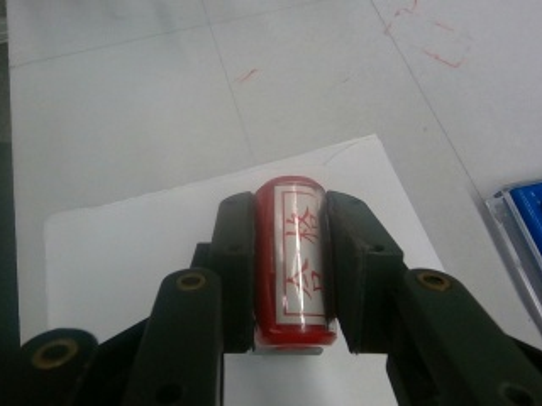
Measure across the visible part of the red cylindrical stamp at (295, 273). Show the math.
Actual size ≈ 4.1 cm
Edge pixels: (295, 176), (295, 347)
Apparent size = 347 - 176 = 171 px
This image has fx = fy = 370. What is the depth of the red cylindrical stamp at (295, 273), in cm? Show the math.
Distance from the camera = focal length * actual size / apparent size = 370 * 4.1 / 171 = 8.9 cm
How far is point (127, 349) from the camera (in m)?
0.066
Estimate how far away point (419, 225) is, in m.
0.155
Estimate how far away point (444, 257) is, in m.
0.152
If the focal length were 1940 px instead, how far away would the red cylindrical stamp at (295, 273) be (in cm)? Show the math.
Distance from the camera = focal length * actual size / apparent size = 1940 * 4.1 / 171 = 46.5 cm
